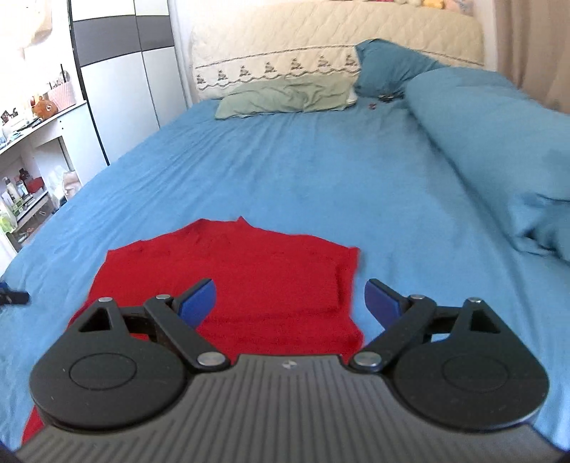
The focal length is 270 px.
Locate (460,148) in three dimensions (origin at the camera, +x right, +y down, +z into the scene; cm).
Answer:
(37.5, -16.6, 47.8)

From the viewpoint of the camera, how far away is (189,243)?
17.66 inches

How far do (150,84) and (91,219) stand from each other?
3.604 ft

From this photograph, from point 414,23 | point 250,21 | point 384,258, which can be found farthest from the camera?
point 250,21

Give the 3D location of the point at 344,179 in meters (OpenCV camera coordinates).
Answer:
(0.119, -0.097, 0.561)

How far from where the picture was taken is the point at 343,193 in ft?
1.698

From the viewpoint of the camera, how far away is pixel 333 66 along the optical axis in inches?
48.63

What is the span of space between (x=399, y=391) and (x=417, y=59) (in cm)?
143.9

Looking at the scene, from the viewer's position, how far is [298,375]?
2.09 inches

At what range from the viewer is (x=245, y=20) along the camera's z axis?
1.197m

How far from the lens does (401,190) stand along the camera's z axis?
0.494 m

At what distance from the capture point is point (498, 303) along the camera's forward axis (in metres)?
0.259

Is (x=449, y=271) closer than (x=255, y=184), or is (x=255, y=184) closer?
(x=449, y=271)

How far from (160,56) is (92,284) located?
1.521 meters

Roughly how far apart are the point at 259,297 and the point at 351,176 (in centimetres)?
35.2

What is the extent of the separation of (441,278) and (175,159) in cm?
82.3

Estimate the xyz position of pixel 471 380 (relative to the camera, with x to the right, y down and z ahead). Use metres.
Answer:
(0.042, 0.036, 0.042)

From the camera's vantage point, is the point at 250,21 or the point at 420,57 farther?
the point at 250,21

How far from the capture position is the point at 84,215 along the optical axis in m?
0.585

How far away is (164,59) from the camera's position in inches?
51.68

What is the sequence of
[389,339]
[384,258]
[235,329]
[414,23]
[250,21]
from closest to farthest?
[389,339], [235,329], [384,258], [414,23], [250,21]

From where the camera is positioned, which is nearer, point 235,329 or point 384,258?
point 235,329

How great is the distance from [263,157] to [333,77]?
0.720 m
